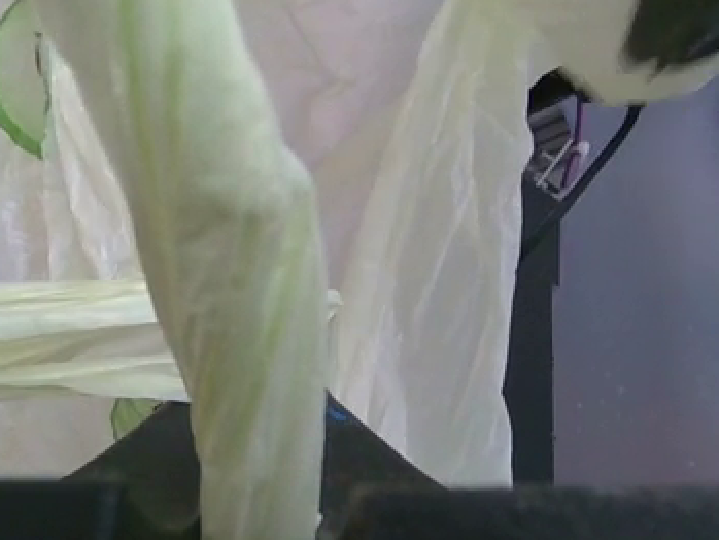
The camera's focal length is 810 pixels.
Using depth, how far is the point at (542, 320) from the point at (542, 165)? Tell me briefly.

Best guess: 0.111 m.

Using depth, how far is the point at (215, 198) from the point at (157, 489)? Tell me briefly.

Best guess: 0.031 m.

Using depth, how far is the point at (207, 351) from the point at (526, 361)? Tell me briefly.

Best guess: 0.447 m.

What's the camera depth reading for the point at (542, 320)? Tell me briefly.

About 0.515 m from the camera.

Report the depth value at the point at (207, 351). Tell me briefly.

Roughly 0.064 m from the viewpoint.

Please tell me the depth of the point at (157, 489) as seen from the camera. Tell me briefly.

0.075 m, roughly.

